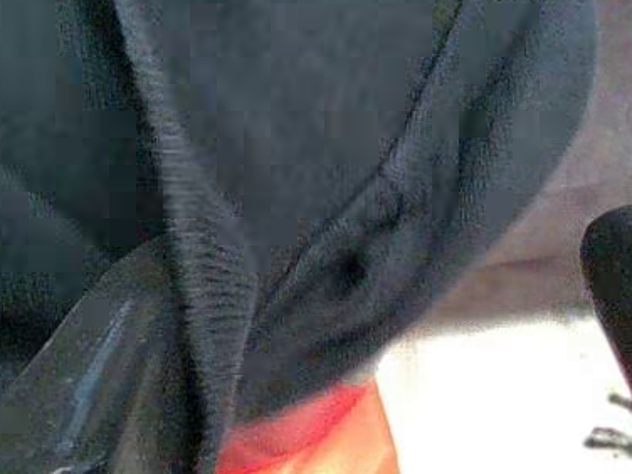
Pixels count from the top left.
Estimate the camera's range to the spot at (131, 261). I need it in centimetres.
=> 8.2 cm
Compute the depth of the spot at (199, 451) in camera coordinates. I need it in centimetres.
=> 8.2 cm
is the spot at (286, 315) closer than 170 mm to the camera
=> yes
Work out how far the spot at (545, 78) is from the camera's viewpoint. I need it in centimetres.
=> 13.0 cm
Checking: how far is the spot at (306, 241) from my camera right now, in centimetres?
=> 11.1 cm
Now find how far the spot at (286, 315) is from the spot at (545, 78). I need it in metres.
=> 0.069 m
